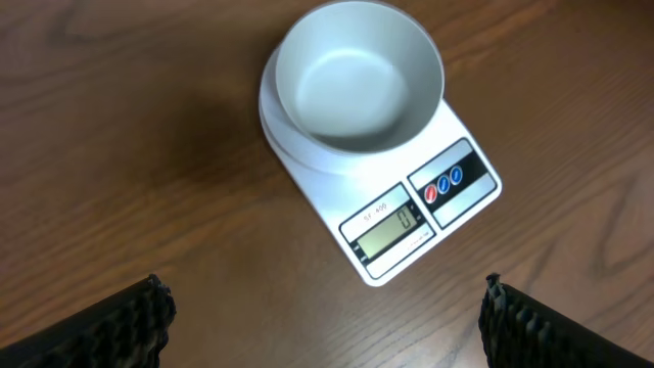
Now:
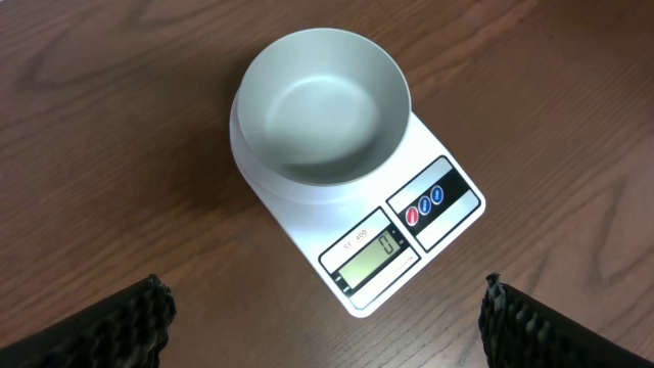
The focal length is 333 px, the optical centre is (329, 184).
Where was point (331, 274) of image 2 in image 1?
[350, 243]
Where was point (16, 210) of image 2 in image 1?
[44, 161]
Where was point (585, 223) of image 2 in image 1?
[594, 213]
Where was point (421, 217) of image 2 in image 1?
[439, 195]
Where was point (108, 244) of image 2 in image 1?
[133, 201]
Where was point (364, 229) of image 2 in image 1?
[384, 202]
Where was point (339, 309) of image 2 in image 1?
[355, 277]
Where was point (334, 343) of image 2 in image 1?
[347, 310]
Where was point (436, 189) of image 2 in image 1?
[456, 170]
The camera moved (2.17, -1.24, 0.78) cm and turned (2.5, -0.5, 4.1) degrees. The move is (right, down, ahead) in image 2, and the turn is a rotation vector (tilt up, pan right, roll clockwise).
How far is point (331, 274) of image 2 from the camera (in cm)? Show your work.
Match in image 1: (350, 243)
Lens distortion: small
With the camera's turn undone = (350, 243) rotated by (-2.5, 0.5, -4.1) degrees = (358, 256)
Parallax in x = 358 - 331 = 27 px
Pixels from centre = 358 - 329 = 29 px
Depth = (focal length × move right - pixels from centre × move ahead) / parallax = (333 × 2.17 - 29 × 0.78) / 27 = (722.61 - 22.62) / 27 = 699.99 / 27 = 25.9 cm
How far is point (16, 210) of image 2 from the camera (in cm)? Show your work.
Match in image 1: (44, 161)
Lens distortion: small
With the camera's turn undone = (44, 161) rotated by (-2.5, 0.5, -4.1) degrees = (49, 196)
Parallax in x = 49 - 16 = 33 px
Pixels from centre = 49 - 329 = -280 px
Depth = (focal length × move right - pixels from centre × move ahead) / parallax = (333 × 2.17 - (-280) × 0.78) / 33 = (722.61 - (-218.4)) / 33 = 941.01 / 33 = 28.5 cm
